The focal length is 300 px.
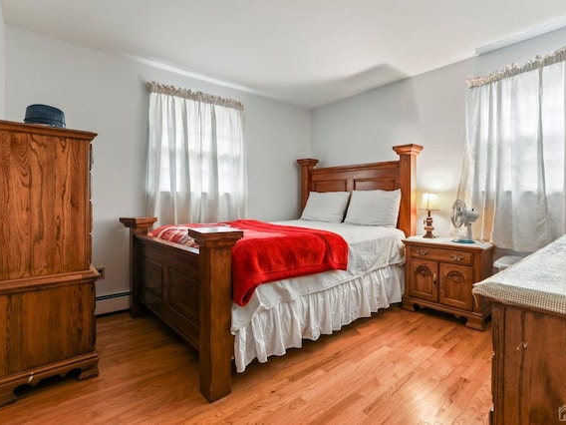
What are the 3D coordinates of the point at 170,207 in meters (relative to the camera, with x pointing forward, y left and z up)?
(3.24, 1.18, 0.06)

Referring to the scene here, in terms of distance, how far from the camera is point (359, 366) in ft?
6.29

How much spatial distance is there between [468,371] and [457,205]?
144 cm

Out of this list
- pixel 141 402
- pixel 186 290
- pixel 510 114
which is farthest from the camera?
pixel 510 114

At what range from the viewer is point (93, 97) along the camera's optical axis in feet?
9.50

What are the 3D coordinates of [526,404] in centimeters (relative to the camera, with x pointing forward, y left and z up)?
(69, -58, -46)

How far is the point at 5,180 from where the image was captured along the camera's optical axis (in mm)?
1673

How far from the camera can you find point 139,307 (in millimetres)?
2877

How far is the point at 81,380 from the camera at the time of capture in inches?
72.8

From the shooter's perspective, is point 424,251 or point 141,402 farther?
point 424,251

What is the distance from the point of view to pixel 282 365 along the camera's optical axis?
6.44ft

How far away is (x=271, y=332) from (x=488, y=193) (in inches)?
91.4

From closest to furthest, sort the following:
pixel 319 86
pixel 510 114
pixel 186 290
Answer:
pixel 186 290 → pixel 510 114 → pixel 319 86

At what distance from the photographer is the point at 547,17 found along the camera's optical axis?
7.29 ft

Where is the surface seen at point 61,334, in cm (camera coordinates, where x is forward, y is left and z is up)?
(181, 129, -71)

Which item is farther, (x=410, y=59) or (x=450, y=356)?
(x=410, y=59)

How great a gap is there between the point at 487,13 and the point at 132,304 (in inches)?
153

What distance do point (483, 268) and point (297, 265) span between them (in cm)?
169

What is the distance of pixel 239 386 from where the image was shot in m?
1.74

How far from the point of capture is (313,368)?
1.91 m

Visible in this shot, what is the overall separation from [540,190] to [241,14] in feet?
9.12

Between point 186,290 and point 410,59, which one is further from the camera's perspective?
point 410,59

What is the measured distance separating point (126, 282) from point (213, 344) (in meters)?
1.89
